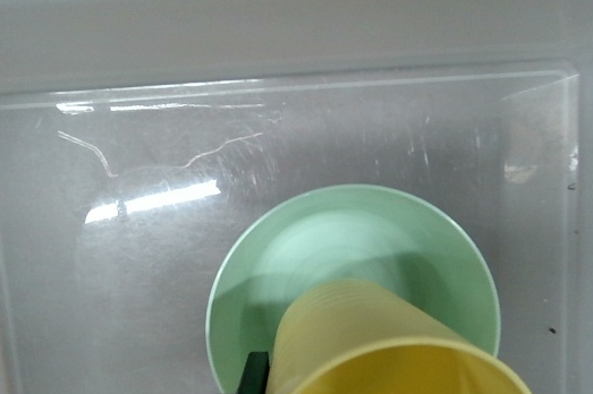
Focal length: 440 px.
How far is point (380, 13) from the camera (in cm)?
14.4
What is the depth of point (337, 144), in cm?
21.7
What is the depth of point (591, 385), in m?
0.22
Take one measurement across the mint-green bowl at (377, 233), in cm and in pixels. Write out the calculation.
Real size ≈ 12.4 cm
Edge pixels: (209, 300), (483, 260)
Apparent size = √((483 - 209)² + (300 - 260)²) = 277 px
